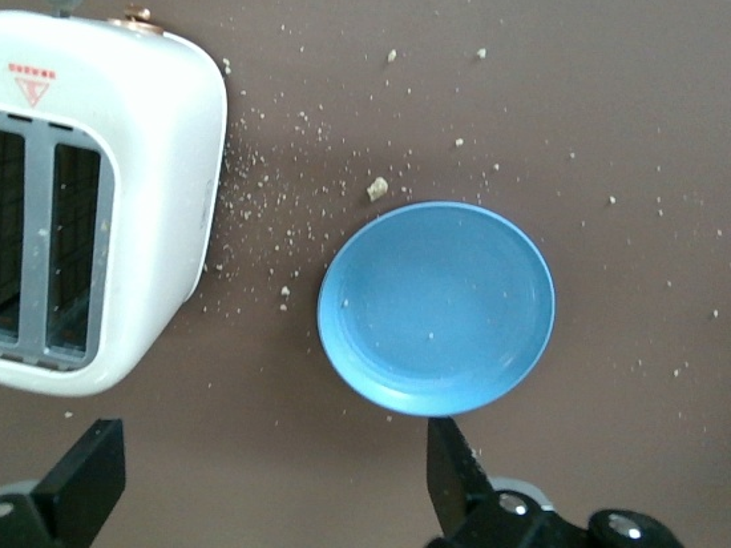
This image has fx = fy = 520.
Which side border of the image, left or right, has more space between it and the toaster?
right

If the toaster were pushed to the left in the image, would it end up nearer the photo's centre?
no

